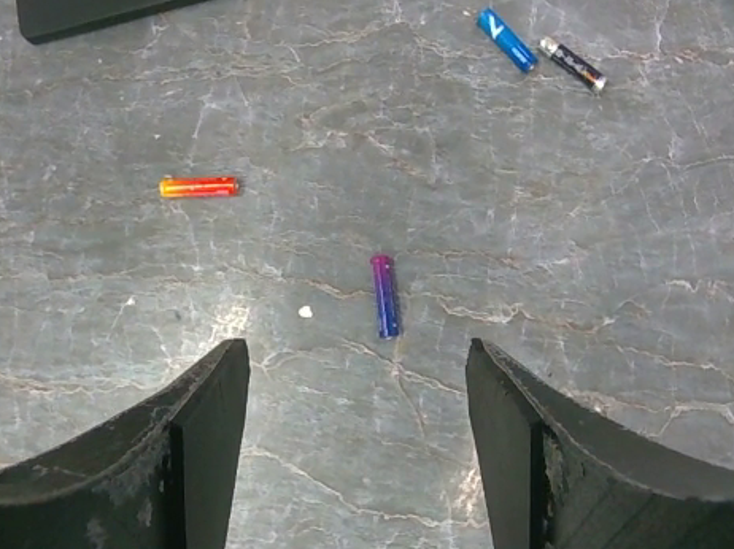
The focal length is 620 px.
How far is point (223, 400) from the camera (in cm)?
12.3
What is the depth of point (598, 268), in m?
0.323
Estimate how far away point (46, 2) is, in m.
0.368
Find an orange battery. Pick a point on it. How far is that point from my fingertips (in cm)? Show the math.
Where the fingertips would meet: at (354, 356), depth ≈ 14.9 cm
Orange battery: at (224, 184), depth ≈ 33.9 cm
Ahead = object depth − fingertip depth = 33.9 − 14.9 = 19.0 cm
Right of the fingertips ≈ -7.4 cm
Down from the fingertips ≈ -7.0 cm
Distance = √(ahead² + right² + down²) = √(19.0² + (-7.4)² + (-7.0)²) = 21.6 cm
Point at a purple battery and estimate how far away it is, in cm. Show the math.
Location: (383, 264)
Edges: (381, 255), (390, 337)
Apparent size = √((390 − 381)² + (337 − 255)²) = 82 px
Actual size ≈ 4.3 cm
Distance from the camera = focal length × actual size ÷ apparent size = 620 × 4.3 ÷ 82 = 32.5 cm
